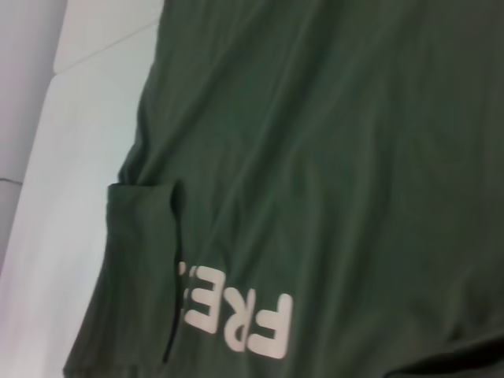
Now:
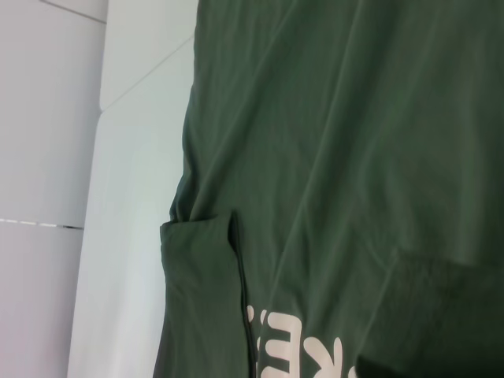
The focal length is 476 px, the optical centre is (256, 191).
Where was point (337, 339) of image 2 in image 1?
[251, 289]
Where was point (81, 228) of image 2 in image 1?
[20, 183]
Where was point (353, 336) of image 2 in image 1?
[265, 287]
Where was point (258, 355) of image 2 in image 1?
[184, 302]
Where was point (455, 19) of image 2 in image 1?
[372, 55]
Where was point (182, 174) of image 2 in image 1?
[133, 143]
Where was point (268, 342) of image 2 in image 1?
[194, 290]
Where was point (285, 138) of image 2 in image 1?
[231, 125]
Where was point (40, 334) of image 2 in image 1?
out of view
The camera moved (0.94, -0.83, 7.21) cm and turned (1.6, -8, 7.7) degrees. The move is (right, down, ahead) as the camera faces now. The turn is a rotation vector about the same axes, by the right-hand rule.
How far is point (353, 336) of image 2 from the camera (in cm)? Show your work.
In image 1: (265, 287)
Lens distortion: small
With the camera's turn undone = (265, 287) rotated by (-1.6, 8, -7.7) degrees = (346, 296)
Shift in y = 296 - 336 = -40 px
Pixels from centre = 296 - 191 = 105 px
Depth = (focal length * move down - pixels from centre * move ahead) / shift = (476 * (-0.83) - 105 * 7.21) / (-40) = (-395.08 - 757.05) / (-40) = -1152.13 / (-40) = 28.8 cm
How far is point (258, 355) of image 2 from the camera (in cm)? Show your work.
In image 1: (184, 302)
Lens distortion: small
With the camera's turn undone = (184, 302) rotated by (-1.6, 8, -7.7) degrees = (267, 319)
Shift in y = 319 - 355 = -36 px
Pixels from centre = 319 - 191 = 128 px
Depth = (focal length * move down - pixels from centre * move ahead) / shift = (476 * (-0.83) - 128 * 7.21) / (-36) = (-395.08 - 922.88) / (-36) = -1317.96 / (-36) = 36.6 cm
